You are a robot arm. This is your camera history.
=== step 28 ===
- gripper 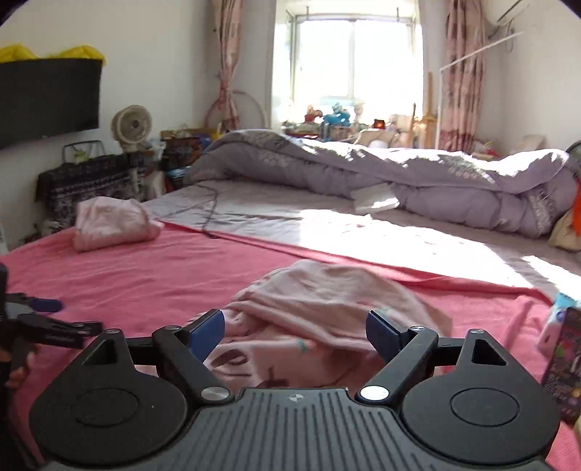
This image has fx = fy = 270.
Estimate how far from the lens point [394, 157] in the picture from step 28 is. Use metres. 0.955
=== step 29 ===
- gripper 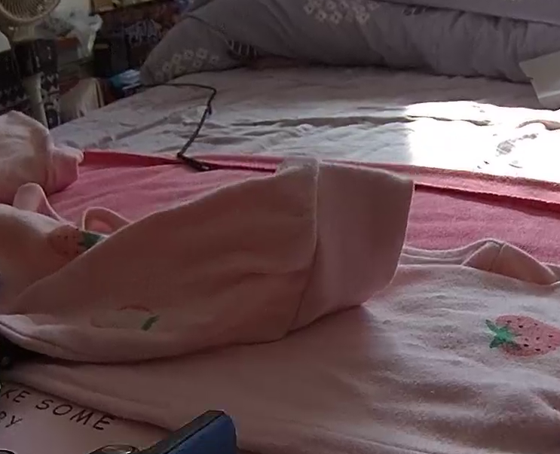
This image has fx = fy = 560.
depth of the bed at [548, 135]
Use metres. 0.538
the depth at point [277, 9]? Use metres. 1.025
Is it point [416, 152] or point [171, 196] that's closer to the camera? point [171, 196]
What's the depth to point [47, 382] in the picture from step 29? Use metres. 0.208
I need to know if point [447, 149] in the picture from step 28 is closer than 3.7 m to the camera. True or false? true
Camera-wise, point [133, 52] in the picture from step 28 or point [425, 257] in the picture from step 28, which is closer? point [425, 257] in the picture from step 28
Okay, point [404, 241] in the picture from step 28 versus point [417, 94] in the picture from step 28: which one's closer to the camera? point [404, 241] in the picture from step 28
